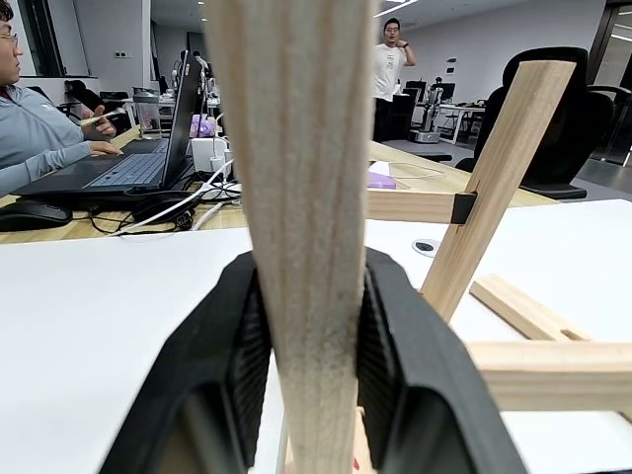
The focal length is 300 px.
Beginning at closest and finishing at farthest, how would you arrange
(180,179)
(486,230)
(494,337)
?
1. (486,230)
2. (494,337)
3. (180,179)

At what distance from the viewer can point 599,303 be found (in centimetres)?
31.8

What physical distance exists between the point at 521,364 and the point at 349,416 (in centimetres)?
6.8

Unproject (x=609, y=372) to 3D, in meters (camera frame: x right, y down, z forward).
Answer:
(0.107, 0.046, 0.107)

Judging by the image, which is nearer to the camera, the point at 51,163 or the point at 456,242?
the point at 456,242

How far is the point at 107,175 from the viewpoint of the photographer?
56.7 cm

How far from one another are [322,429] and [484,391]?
5.4cm

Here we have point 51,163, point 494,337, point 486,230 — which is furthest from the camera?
point 51,163

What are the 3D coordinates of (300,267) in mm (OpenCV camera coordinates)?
(-3, 5, 62)

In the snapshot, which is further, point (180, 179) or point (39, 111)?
point (39, 111)

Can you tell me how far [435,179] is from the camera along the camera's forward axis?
2.437 feet

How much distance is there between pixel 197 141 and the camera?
2.161 feet

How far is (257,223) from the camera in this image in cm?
5.9

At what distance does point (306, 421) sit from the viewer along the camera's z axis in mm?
87

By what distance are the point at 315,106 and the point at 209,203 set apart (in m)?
0.53

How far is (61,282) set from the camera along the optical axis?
312 mm

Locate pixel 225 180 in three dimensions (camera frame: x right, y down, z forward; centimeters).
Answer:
(-18.2, -13.3, 61.8)

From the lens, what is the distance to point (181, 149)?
624 mm

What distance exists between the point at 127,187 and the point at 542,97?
0.56 m

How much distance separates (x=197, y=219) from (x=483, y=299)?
41.7cm

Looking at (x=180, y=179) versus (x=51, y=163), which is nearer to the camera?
(x=180, y=179)

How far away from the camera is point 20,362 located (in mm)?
226
